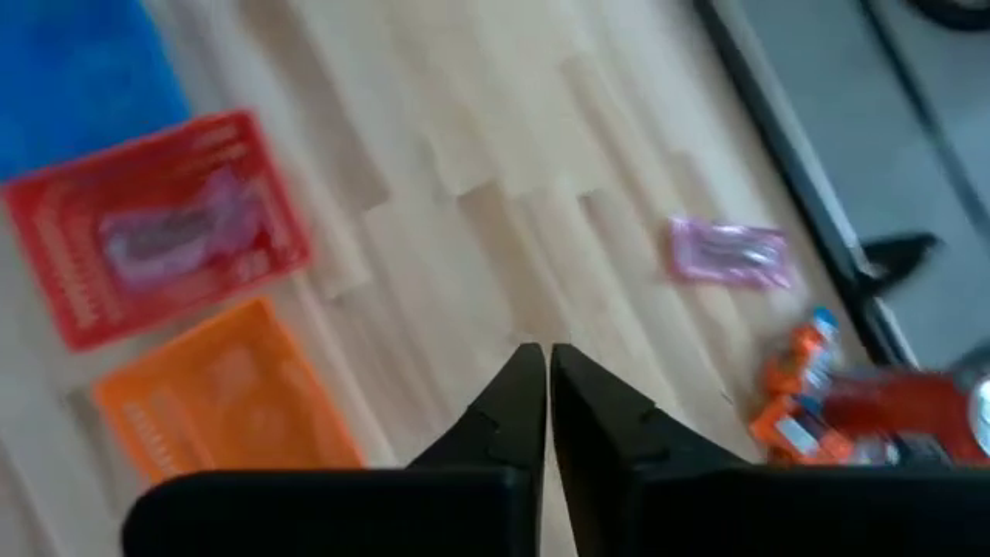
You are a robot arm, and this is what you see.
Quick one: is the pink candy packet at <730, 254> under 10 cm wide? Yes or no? yes
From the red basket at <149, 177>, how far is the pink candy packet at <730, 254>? 46.1 cm
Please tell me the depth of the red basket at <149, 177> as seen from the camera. 34.7 cm
